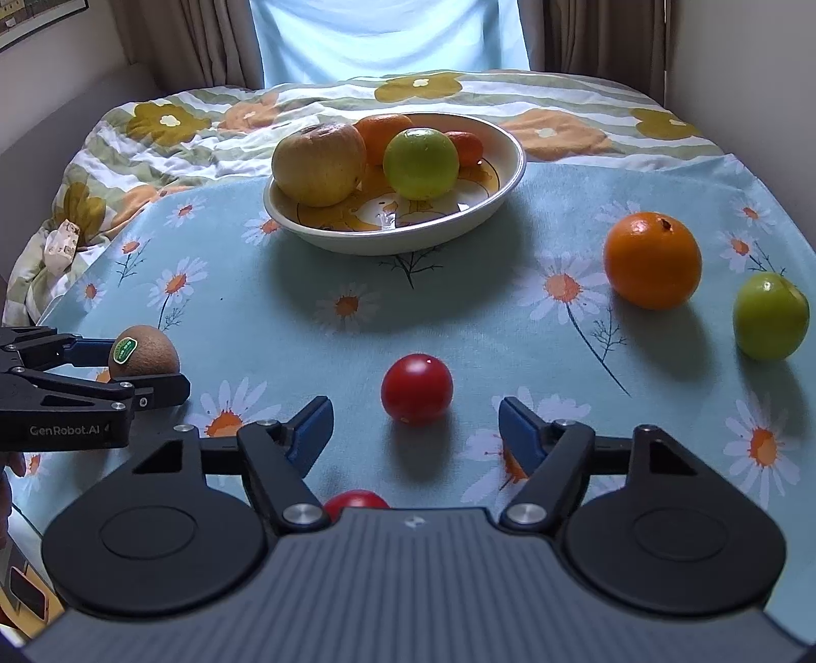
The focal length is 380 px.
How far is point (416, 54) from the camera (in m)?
1.290
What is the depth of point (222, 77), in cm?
125.9
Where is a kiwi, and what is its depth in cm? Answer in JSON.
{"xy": [143, 351], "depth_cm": 17.9}
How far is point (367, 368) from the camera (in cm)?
19.6
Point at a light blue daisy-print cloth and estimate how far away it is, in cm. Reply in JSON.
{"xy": [270, 321], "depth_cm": 22.8}
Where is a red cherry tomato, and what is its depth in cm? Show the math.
Location: (417, 387)
Opposite edges: (406, 423), (428, 355)
Apparent size = √((428 − 406)² + (423 − 355)²) = 71 px
True size ≈ 3.2 cm
Depth = focal length × true size / apparent size = 380 × 3.2 / 71 = 17.1 cm
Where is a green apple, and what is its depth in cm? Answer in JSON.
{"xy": [421, 162], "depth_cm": 24.3}
